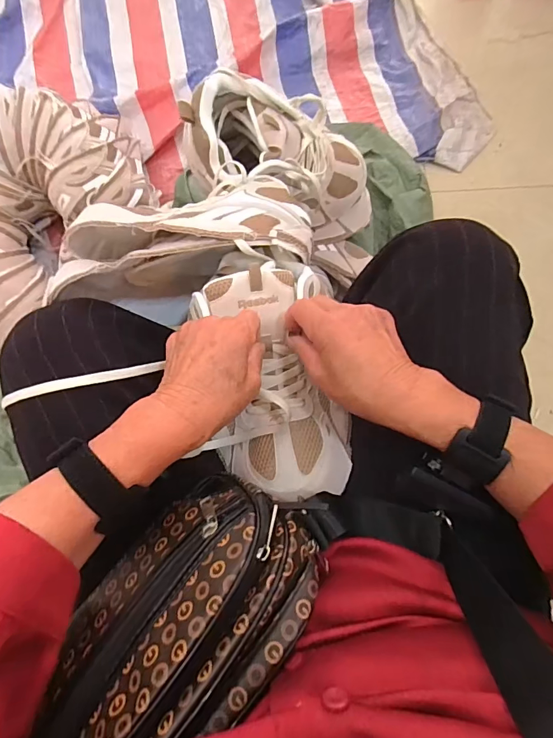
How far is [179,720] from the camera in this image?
0.208m

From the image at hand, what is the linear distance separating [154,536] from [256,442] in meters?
0.120

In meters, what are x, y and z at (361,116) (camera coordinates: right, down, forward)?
(0.199, -0.589, 0.960)

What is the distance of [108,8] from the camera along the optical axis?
1.022 meters

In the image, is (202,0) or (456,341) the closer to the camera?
(456,341)

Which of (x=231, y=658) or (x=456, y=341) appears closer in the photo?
(x=231, y=658)

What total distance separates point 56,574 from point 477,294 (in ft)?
1.179

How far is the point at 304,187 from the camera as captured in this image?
0.504m

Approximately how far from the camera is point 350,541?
0.312 m

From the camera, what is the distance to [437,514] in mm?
321

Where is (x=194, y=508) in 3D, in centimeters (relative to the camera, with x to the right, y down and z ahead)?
(-6.0, 10.1, 29.9)

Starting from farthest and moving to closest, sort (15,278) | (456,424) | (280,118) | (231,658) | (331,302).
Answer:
(15,278)
(280,118)
(331,302)
(456,424)
(231,658)

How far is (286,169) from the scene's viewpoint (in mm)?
480

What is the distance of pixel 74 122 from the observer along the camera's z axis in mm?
723

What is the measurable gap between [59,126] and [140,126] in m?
0.224

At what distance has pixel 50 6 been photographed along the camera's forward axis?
0.998m

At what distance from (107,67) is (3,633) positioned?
1173 millimetres

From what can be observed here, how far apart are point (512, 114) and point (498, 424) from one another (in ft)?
3.446

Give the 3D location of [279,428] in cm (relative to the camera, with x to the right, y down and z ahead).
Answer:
(0.3, 5.4, 37.1)

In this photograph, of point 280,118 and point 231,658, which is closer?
point 231,658

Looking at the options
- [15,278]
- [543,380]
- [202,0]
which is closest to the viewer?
[15,278]

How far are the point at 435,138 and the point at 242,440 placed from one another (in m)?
0.864

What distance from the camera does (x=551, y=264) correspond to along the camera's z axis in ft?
2.930
